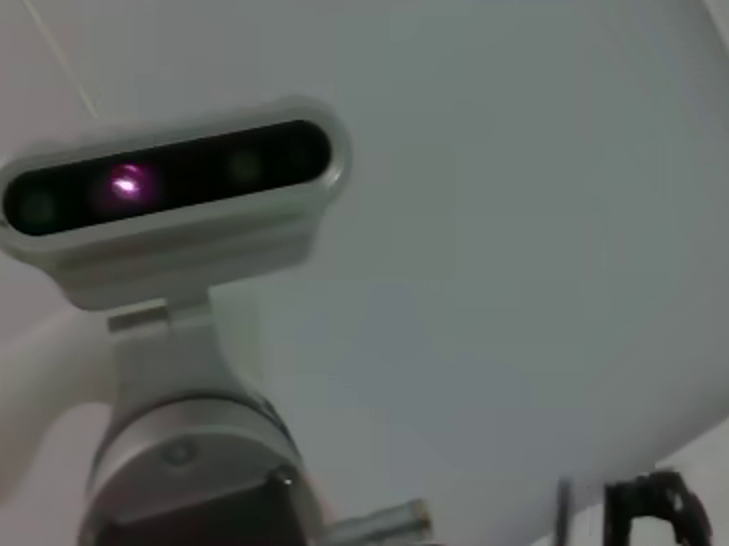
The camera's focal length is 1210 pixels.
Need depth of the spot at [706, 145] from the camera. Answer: 0.807 m
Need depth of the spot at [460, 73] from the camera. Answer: 0.752 m
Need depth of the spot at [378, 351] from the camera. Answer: 0.748 m
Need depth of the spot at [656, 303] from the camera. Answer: 0.800 m
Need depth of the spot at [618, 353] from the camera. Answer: 0.794 m
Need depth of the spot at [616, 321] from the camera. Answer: 0.792 m
